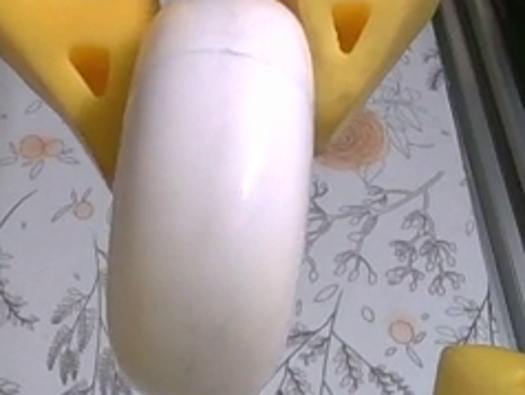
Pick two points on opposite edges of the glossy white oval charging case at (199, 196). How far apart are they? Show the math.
True size ~ 1.9 cm
Edges: (113, 189), (306, 206)
Apparent size = sqrt((306 - 113)**2 + (206 - 189)**2) = 194 px
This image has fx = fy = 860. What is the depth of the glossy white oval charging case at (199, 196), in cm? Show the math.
Distance = focal length * true size / apparent size = 860 * 1.9 / 194 = 8.4 cm
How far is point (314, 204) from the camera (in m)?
0.363
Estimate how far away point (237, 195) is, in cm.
8.1
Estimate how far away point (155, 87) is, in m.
0.088
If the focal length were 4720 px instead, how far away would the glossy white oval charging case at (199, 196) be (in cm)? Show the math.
Distance = focal length * true size / apparent size = 4720 * 1.9 / 194 = 46.2 cm
